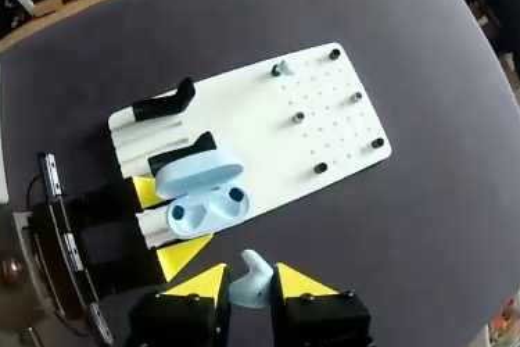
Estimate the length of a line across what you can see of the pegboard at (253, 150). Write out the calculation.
True size ≈ 15.9 cm
Endpoints: (225, 73), (274, 207)
Size in pixels = √((274 − 225)² + (207 − 73)²) = 143 px
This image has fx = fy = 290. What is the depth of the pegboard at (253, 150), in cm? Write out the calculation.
Distance from the camera = focal length × true size / size in pixels = 290 × 15.9 / 143 = 32.2 cm
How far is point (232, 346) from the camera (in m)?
0.276
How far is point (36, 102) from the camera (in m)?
0.293
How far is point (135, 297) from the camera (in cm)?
27.2
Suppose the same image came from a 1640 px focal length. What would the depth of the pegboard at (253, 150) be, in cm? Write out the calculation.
Distance from the camera = focal length × true size / size in pixels = 1640 × 15.9 / 143 = 182.3 cm
